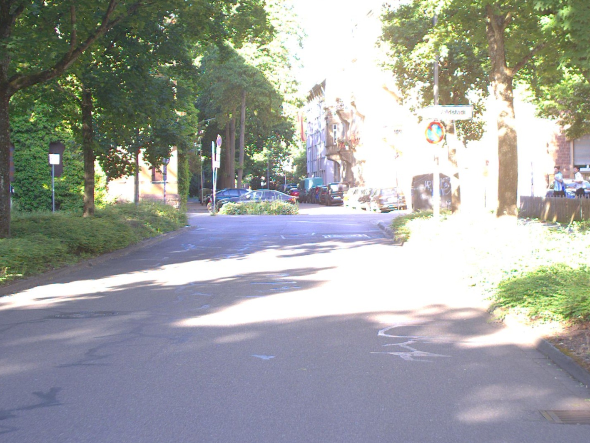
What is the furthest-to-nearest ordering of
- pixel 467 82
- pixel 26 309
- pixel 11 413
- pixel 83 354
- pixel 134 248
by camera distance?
pixel 467 82 → pixel 134 248 → pixel 26 309 → pixel 83 354 → pixel 11 413

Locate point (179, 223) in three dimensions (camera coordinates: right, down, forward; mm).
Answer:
(-3767, 48, 46786)

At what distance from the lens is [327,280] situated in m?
24.0

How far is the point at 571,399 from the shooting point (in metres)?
10.6

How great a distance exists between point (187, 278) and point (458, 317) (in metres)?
8.81

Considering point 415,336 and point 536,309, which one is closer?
point 415,336

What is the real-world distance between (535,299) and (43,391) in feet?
23.1

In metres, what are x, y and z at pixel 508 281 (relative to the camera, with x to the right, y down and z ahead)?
(2.70, 0.75, 18.00)

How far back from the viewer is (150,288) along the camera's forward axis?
2284 centimetres

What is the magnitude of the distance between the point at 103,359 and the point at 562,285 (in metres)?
5.74

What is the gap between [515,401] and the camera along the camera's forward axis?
1052cm

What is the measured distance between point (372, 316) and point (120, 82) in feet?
70.6

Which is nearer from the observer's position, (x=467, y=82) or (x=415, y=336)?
(x=415, y=336)

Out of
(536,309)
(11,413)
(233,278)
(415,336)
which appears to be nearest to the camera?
(11,413)

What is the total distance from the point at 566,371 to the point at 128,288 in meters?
11.8

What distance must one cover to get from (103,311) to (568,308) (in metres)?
6.60

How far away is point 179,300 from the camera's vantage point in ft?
65.3

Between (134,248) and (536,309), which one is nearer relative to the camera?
(536,309)

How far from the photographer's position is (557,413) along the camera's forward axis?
393 inches

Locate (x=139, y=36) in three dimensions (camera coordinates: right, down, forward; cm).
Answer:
(-414, -487, 3797)

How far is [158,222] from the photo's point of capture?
41422 millimetres

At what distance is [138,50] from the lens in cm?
3720

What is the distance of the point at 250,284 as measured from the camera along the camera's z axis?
23.1 meters
